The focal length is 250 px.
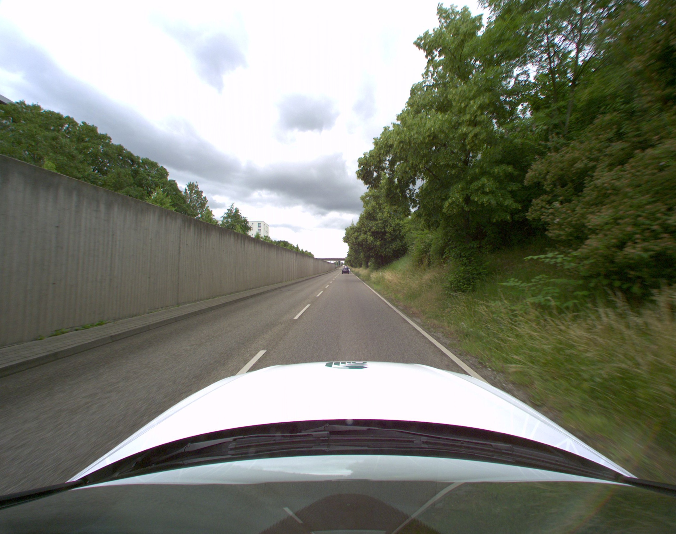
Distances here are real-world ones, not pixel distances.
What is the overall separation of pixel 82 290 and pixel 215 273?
597 cm

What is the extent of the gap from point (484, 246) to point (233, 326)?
9.83m

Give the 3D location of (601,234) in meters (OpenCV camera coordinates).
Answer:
(3.71, -0.44, 3.63)

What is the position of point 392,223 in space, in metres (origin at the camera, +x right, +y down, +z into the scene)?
(5.22, -4.30, 26.29)

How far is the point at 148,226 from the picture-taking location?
7.63 meters

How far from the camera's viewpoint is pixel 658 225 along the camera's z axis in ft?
10.7

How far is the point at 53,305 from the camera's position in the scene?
5147 mm

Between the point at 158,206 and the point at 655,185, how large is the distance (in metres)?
11.1

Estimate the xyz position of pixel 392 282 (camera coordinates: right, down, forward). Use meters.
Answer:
(3.07, 1.05, 15.66)

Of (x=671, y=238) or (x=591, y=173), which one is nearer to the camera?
(x=671, y=238)

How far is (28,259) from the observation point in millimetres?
4717

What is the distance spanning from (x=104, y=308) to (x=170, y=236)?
3133 millimetres

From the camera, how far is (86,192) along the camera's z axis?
5769mm

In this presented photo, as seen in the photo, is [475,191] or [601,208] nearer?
[601,208]

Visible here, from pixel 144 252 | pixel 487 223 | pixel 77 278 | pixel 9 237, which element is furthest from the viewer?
pixel 487 223

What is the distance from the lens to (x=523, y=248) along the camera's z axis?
937 cm

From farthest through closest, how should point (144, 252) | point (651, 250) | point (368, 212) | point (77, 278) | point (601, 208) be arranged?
point (368, 212), point (144, 252), point (77, 278), point (601, 208), point (651, 250)

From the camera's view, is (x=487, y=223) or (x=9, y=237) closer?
(x=9, y=237)

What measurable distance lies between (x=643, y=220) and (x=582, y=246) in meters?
0.65

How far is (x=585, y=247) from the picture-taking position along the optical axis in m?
3.66

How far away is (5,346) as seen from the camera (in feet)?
14.5

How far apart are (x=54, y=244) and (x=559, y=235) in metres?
9.91

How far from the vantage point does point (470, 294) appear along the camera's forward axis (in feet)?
25.2
